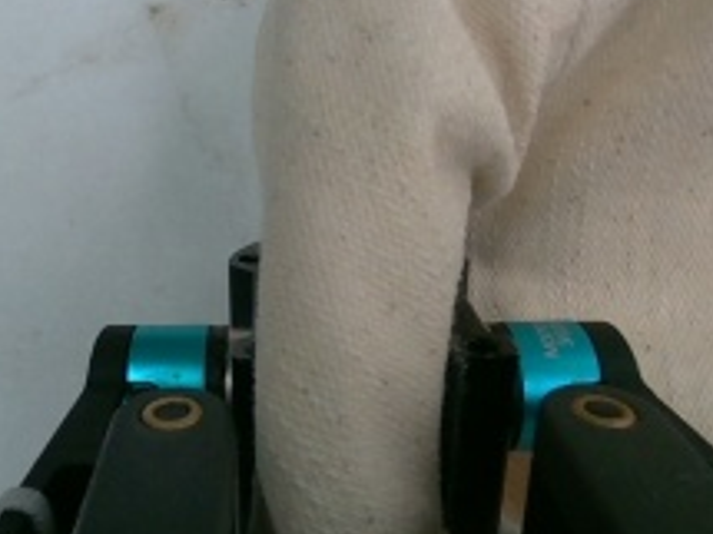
Camera-to-point at (187, 137) range (m)?
0.142 meters
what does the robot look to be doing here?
It seems to be gripping or handling a piece of fabric.
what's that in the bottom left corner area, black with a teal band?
one of the gripper's fingers
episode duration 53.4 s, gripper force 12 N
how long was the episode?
The episode lasted 53.4 s.
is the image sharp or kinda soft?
It's a bit soft and low-res, with fairly dim, even lighting.
How far back from the lens is the point at (320, 247) (m)?
0.078 meters
So how far away from us is the point at (674, 121) in this picture (m)?
0.130 meters
Would you say the spot at (628, 124) or the point at (240, 61) is farther from the camera?
the point at (240, 61)
